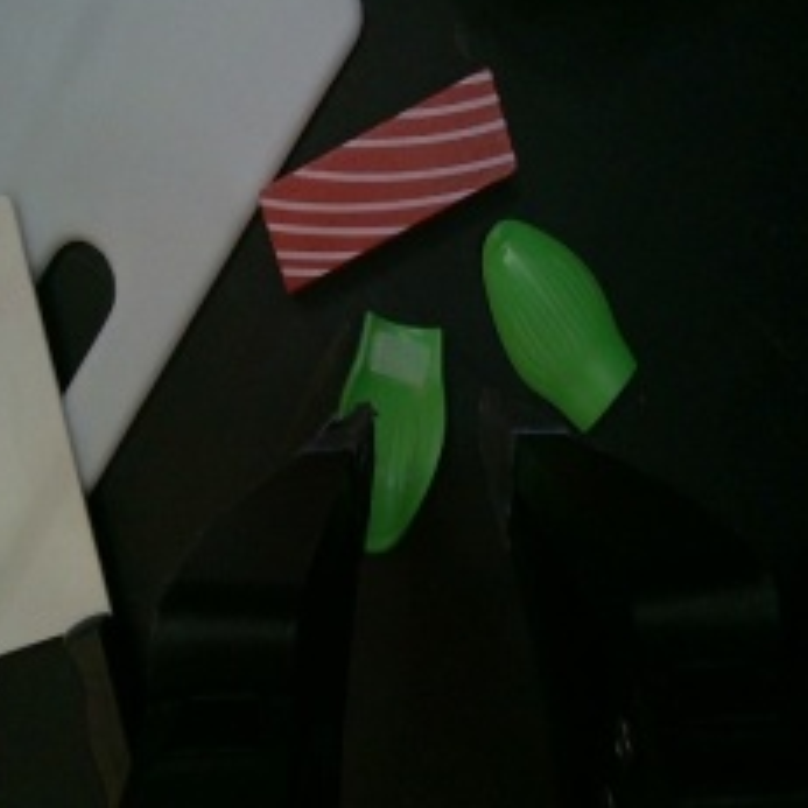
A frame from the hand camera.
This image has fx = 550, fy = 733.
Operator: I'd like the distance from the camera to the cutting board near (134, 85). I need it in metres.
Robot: 0.167 metres
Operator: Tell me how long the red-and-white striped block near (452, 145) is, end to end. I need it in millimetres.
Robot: 73 millimetres
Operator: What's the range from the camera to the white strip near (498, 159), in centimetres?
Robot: 16.4 centimetres
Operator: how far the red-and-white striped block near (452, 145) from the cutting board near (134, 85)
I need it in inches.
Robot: 3.9 inches
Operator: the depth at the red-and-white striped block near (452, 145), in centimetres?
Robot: 16.3 centimetres
